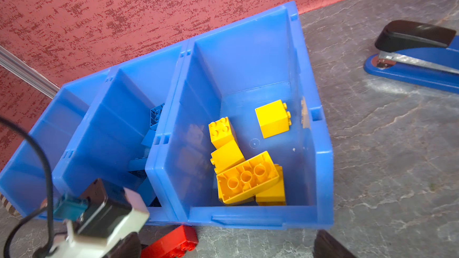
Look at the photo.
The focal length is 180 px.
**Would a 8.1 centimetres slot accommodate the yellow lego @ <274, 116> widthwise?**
yes

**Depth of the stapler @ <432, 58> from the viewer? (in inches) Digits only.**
8.1

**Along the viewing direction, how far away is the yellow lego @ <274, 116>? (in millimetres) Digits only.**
246

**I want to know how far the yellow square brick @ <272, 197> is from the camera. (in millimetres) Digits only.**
194

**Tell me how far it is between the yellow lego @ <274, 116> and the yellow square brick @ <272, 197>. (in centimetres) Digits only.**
10.4

